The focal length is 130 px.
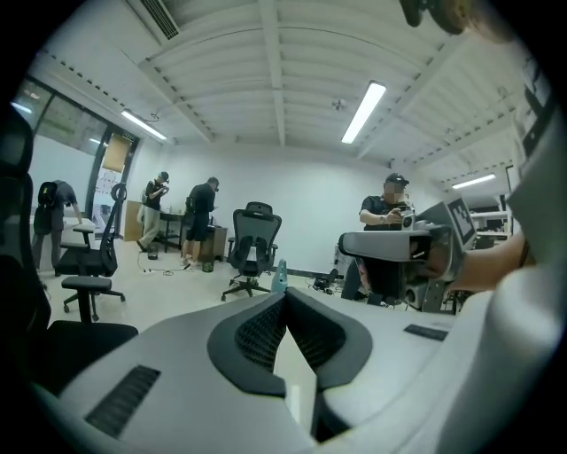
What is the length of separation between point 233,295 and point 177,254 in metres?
1.93

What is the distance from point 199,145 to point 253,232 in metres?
3.15

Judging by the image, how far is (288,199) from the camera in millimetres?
2717

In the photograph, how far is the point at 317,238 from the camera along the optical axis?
268.6 cm

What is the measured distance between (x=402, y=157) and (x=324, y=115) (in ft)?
7.10

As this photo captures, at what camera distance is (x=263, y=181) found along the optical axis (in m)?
2.74

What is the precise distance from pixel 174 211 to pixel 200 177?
1.07 metres

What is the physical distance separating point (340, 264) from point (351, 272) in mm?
1507

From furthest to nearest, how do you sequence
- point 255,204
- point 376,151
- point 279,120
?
point 376,151 > point 279,120 > point 255,204

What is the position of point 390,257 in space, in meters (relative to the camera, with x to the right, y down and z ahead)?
(0.109, 0.035, 0.116)

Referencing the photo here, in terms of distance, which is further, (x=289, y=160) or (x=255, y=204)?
(x=289, y=160)

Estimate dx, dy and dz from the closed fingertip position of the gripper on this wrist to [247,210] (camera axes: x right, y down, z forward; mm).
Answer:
(-400, -195, 1230)

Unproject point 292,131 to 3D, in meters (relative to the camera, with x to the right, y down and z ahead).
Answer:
(0.146, -1.933, 2.458)

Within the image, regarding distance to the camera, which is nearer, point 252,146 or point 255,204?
point 255,204

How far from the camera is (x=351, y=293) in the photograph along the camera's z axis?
1.18 meters

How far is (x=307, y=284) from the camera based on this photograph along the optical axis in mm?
2304

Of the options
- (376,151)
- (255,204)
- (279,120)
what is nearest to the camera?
(255,204)

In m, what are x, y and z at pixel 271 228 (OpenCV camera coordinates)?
(-0.156, 0.044, 1.454)

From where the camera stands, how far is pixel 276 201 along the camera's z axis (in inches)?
107.10

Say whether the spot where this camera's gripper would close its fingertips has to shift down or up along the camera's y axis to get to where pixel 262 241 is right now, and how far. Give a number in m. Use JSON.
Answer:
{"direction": "down", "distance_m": 0.141}

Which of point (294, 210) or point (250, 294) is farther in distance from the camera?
point (294, 210)

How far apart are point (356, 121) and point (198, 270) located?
331.0 centimetres

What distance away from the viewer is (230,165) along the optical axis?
9.076ft

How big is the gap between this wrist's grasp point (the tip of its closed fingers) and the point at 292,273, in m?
2.72

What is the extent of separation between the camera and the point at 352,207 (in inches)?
105.44

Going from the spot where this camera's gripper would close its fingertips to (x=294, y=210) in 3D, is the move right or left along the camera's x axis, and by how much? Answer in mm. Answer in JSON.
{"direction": "right", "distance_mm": 172}

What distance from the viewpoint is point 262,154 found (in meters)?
2.76
